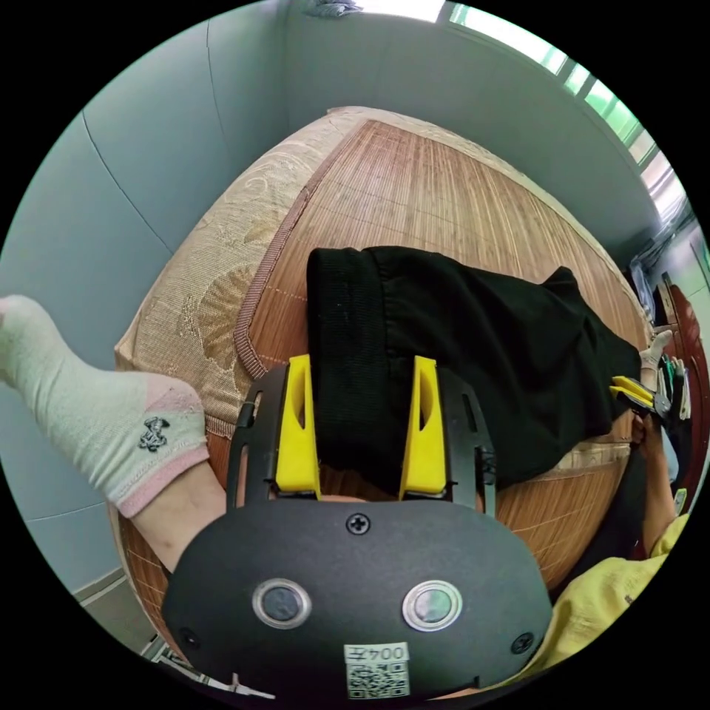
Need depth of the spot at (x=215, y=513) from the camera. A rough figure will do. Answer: 5 in
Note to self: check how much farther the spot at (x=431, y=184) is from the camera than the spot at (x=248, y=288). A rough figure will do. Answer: 5 in
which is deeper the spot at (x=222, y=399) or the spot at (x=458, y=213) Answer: the spot at (x=458, y=213)
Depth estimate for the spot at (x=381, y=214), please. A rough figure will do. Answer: 10 in
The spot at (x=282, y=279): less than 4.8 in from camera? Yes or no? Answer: no
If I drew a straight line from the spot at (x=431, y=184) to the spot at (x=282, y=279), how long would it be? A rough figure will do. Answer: 14 in
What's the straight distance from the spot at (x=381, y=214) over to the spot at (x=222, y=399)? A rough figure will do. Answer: 13 in
